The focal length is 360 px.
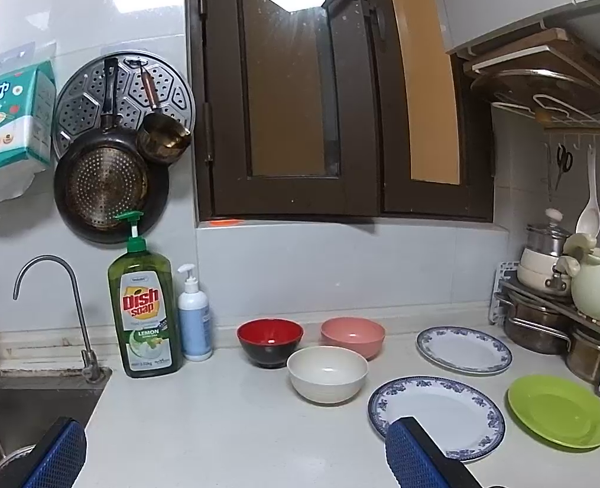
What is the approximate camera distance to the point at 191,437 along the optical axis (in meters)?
0.418

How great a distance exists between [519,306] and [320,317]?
481 mm

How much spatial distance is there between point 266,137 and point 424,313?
52.2 centimetres

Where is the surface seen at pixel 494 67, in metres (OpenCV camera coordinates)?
(0.400, -0.369, 0.595)

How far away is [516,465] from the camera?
1.164 ft

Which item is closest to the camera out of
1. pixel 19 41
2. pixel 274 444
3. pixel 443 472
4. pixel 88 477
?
pixel 443 472

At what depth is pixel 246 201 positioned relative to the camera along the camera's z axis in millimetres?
730

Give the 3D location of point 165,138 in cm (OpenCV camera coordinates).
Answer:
(-22.4, -19.2, 58.5)

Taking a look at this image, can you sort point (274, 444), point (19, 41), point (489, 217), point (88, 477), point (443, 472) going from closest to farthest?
point (443, 472), point (88, 477), point (274, 444), point (19, 41), point (489, 217)

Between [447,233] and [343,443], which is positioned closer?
[343,443]

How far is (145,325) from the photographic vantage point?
1.819ft

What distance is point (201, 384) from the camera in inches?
22.16

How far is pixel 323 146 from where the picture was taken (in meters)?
0.765

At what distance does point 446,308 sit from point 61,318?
0.876m

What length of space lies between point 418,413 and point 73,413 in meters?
0.623

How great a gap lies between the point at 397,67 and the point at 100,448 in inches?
37.54

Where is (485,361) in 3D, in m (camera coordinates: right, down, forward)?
(0.392, 0.217, 0.651)

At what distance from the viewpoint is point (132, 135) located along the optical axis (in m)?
0.583

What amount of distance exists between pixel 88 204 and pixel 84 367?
301 mm

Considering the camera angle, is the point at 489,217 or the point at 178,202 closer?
the point at 178,202

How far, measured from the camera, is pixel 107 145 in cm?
56.6

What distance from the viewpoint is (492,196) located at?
89.3cm
